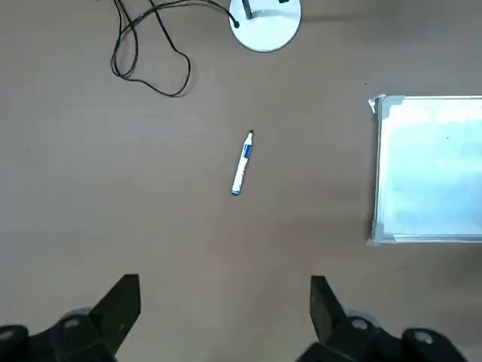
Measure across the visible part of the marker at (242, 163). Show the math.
Real span ≈ 13.5 cm
Endpoints: (234, 194), (252, 130)
Span in the image = √((252 − 234)² + (194 − 130)²) = 66 px
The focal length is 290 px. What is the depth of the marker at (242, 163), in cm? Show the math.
Distance from the camera = focal length × real span ÷ span in the image = 290 × 13.5 ÷ 66 = 59.3 cm
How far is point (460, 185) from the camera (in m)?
0.585
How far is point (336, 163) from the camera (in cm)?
59.8
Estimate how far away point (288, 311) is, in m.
0.635
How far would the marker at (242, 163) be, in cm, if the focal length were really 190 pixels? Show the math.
Distance from the camera = focal length × real span ÷ span in the image = 190 × 13.5 ÷ 66 = 38.9 cm
